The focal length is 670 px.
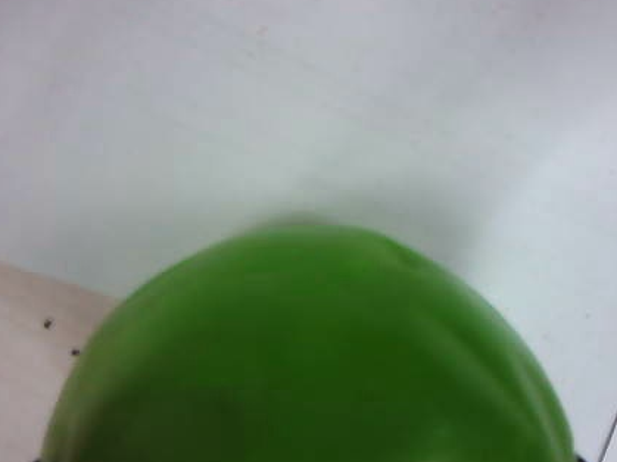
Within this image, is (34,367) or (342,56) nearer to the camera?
(342,56)

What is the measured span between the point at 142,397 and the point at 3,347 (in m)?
0.067

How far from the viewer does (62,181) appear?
12.0cm

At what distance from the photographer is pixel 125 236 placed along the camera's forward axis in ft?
0.413

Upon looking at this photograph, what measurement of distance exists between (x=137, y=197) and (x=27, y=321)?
3.4 centimetres

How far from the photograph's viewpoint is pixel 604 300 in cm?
14.1

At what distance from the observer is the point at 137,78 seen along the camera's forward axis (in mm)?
113

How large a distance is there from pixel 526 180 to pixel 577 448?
0.076m

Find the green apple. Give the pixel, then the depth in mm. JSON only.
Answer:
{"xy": [305, 412], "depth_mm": 76}

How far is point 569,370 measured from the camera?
149 millimetres

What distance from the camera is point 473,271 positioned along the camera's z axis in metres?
0.135

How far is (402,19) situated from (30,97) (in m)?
0.062

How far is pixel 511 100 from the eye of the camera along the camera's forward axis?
11.9 centimetres

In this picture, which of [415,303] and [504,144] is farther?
[504,144]

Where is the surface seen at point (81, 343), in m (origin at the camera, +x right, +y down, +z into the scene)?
(-0.044, 0.022, 0.136)

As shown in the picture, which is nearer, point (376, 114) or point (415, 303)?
point (415, 303)

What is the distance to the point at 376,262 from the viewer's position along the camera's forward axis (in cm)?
9.7

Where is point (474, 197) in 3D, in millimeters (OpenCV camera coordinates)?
(32, -6, 128)
